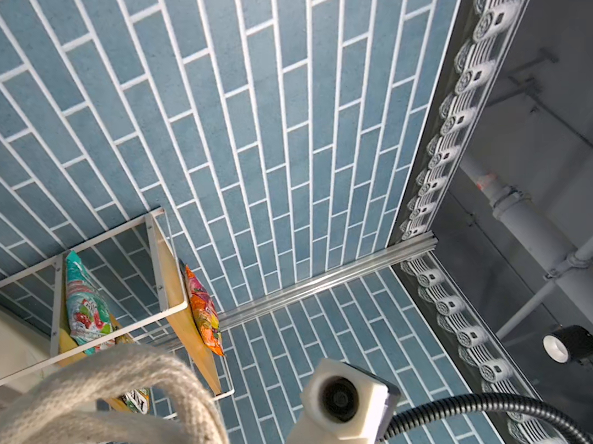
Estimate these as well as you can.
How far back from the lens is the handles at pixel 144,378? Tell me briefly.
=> Estimated at 11.2 cm.
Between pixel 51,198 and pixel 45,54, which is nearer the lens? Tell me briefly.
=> Pixel 45,54 is nearer the lens.
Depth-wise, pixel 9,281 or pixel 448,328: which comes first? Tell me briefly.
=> Pixel 9,281 is nearer.
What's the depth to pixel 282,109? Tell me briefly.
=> It's 60.2 cm away.
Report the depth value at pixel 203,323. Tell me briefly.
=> I'd estimate 64.3 cm.
